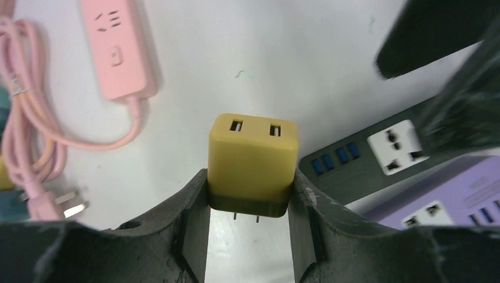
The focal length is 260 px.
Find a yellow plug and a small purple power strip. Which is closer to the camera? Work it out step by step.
Yellow plug: pixel (252, 141), depth ≈ 10.7 cm
Small purple power strip: pixel (453, 198), depth ≈ 19.6 cm
Compare the depths: 10.7 < 19.6
Closer: yellow plug
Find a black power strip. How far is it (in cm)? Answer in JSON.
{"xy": [342, 169], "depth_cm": 20.2}
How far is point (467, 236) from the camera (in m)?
0.034
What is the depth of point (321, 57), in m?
0.245
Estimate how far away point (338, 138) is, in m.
0.236
